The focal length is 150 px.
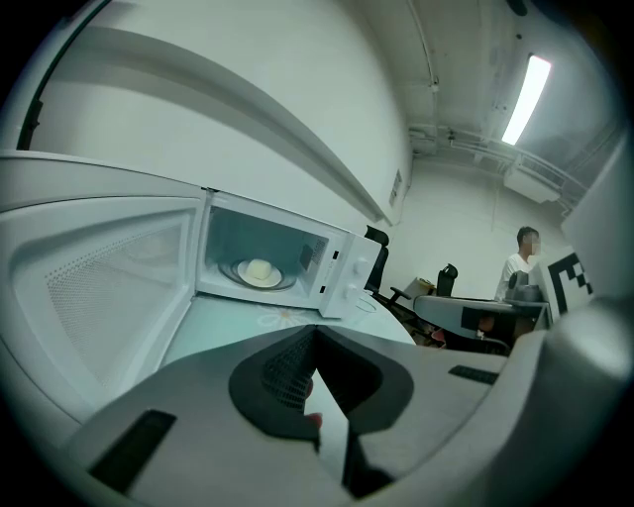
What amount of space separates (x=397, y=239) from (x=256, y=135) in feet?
9.078

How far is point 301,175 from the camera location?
0.946 metres

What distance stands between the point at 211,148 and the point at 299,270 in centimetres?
67.5

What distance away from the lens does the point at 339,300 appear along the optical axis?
39.2 cm

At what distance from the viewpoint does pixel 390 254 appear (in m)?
2.687

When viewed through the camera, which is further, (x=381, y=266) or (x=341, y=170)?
(x=381, y=266)

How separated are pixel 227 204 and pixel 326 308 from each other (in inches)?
13.61

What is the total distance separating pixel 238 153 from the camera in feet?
1.989

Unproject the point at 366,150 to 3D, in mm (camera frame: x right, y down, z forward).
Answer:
(445, -922, 1131)

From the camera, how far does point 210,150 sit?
0.506 metres

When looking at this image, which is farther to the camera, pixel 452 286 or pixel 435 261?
pixel 435 261

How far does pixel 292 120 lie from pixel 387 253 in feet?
4.899

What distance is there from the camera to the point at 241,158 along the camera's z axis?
0.629 meters

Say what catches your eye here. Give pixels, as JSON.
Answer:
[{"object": "person", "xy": [518, 265]}]

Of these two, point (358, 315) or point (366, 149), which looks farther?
point (366, 149)

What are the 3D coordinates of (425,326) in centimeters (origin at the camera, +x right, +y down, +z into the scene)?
(169.3, 111.9, 187.2)

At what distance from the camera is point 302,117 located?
1.995 feet

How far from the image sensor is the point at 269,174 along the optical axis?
0.780 metres
